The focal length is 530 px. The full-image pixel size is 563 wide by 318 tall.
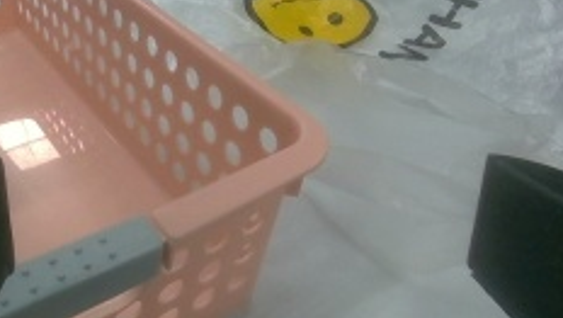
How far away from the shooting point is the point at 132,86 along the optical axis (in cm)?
24.2

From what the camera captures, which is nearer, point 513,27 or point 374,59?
point 374,59

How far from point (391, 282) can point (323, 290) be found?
0.03 meters

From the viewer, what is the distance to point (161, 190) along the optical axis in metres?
0.25

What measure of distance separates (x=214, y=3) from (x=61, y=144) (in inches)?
6.62

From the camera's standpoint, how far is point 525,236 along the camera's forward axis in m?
0.09

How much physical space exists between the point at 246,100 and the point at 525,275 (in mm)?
114

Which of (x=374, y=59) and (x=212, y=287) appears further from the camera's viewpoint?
(x=374, y=59)

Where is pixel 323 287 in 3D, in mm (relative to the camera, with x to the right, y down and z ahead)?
(17, 53, 227)

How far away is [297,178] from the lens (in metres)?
0.15

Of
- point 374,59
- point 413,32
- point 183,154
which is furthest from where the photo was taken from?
point 413,32

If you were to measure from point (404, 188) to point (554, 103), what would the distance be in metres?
0.16

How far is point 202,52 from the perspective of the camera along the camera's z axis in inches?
7.68

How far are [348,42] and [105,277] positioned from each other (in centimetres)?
31.7

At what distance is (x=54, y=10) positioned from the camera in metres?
0.29

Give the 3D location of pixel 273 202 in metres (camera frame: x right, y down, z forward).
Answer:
(-0.003, 0.013, 0.167)

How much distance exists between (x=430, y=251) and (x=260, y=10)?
0.21 metres

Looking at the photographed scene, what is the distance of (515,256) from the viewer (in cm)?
9.1

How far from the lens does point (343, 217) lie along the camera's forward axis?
261 mm

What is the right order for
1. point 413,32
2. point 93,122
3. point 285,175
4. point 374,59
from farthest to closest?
point 413,32 > point 374,59 > point 93,122 > point 285,175

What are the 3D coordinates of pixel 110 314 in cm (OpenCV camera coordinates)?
(-4.8, 4.4, 14.2)

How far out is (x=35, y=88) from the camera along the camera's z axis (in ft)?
0.96

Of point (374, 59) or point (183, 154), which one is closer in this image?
point (183, 154)
